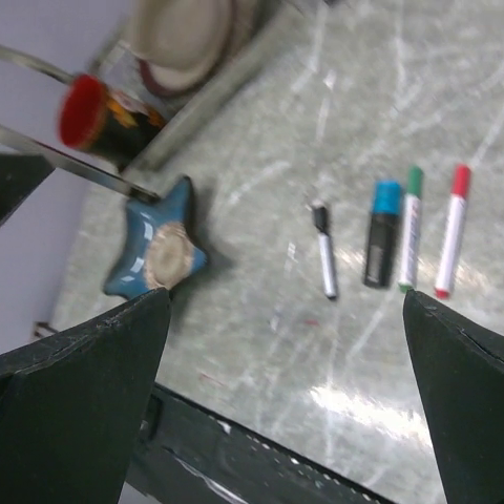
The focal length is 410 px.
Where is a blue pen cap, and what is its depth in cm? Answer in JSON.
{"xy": [387, 189], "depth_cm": 40.4}
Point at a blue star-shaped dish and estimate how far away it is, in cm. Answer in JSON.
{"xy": [161, 256], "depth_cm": 59.4}
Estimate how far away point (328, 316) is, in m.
0.430
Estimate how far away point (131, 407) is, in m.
0.118
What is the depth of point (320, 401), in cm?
41.3
